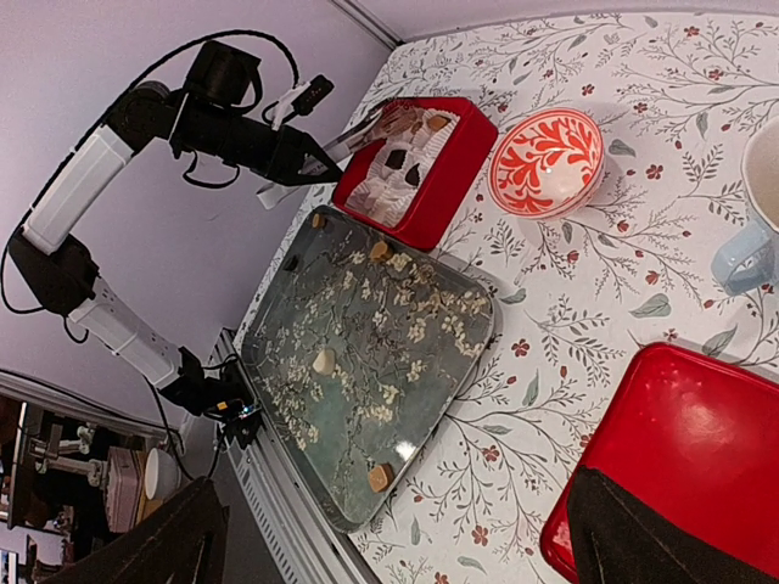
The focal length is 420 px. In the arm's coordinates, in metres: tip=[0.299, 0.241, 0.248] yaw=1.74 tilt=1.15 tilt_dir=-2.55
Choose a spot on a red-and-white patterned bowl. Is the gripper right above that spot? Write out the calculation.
Red-and-white patterned bowl: pixel (548, 163)
Where the gripper would land: (625, 484)
Gap right in the image ~ 0.010 m, after correcting for the viewing angle (in raw pixels, the point is left of the landing spot)
Gap up in the image ~ 0.292 m
Image right, in the arm's axes = (cos(yaw), sin(yaw)) = (cos(1.74), sin(1.74)) = (-0.168, 0.986)
Image up, in the arm's axes = (-sin(yaw), cos(yaw)) = (-0.986, -0.168)
Move = gap right * image right + gap up * image up = 0.010 * (-0.168, 0.986) + 0.292 * (-0.986, -0.168) = (-0.290, -0.039) m
Goal = tip + move = (0.299, 0.241) + (-0.290, -0.039) = (0.009, 0.202) m
Distance to move = sqrt((-0.290)**2 + (-0.039)**2) = 0.293 m
Lined up (within 0.02 m)? 0.293 >= 0.02, so no
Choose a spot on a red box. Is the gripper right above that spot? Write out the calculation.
Red box: pixel (420, 230)
Where the gripper would land: (625, 484)
Gap right in the image ~ -0.146 m
Gap up in the image ~ 0.287 m
Image right, in the arm's axes = (cos(yaw), sin(yaw)) = (cos(1.74), sin(1.74)) = (-0.168, 0.986)
Image up, in the arm's axes = (-sin(yaw), cos(yaw)) = (-0.986, -0.168)
Move = gap right * image right + gap up * image up = -0.146 * (-0.168, 0.986) + 0.287 * (-0.986, -0.168) = (-0.258, -0.192) m
Goal = tip + move = (0.299, 0.241) + (-0.258, -0.192) = (0.041, 0.049) m
Distance to move = sqrt((-0.258)**2 + (-0.192)**2) = 0.322 m
Lined up (within 0.02 m)? 0.322 >= 0.02, so no
